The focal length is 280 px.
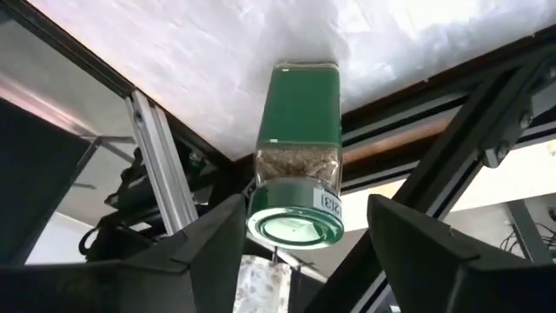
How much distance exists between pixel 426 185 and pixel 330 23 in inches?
4.08

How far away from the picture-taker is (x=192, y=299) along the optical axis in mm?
59

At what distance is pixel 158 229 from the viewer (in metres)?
0.394

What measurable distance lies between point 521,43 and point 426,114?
5.9 cm

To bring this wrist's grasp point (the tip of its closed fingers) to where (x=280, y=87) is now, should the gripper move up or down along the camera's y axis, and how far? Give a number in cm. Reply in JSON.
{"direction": "up", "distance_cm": 5.9}

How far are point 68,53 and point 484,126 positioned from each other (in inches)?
10.44

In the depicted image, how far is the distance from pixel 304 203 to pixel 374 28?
4.42 inches

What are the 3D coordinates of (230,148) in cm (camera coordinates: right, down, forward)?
(-4.8, -0.9, 25.9)

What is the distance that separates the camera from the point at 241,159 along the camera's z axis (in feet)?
0.882

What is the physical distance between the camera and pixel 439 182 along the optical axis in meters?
0.141

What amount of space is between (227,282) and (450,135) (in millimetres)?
134

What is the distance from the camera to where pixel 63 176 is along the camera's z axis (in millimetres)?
1600

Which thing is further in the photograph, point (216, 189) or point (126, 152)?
point (126, 152)

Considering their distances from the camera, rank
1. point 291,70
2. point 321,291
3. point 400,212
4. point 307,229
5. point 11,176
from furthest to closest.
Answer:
point 11,176 > point 291,70 > point 321,291 > point 307,229 > point 400,212

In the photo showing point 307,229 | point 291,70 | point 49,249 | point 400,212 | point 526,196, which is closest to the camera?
point 400,212

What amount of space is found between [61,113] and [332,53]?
5.749 feet

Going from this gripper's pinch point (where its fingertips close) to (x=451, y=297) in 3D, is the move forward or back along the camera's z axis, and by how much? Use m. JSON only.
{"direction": "back", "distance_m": 0.048}

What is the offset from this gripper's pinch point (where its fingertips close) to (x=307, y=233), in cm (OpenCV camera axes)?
(0.1, 1.5, 1.9)

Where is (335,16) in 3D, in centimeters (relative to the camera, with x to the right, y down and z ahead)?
(2.9, -8.0, 15.8)

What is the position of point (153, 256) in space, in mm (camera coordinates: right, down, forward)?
(-28, 21, 61)

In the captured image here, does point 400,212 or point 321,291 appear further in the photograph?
point 321,291

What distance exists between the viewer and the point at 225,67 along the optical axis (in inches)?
7.56

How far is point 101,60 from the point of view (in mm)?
199

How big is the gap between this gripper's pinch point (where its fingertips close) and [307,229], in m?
0.021

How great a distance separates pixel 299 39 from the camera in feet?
0.560

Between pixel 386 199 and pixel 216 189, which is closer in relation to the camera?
pixel 386 199

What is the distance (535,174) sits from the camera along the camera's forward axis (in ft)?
0.759
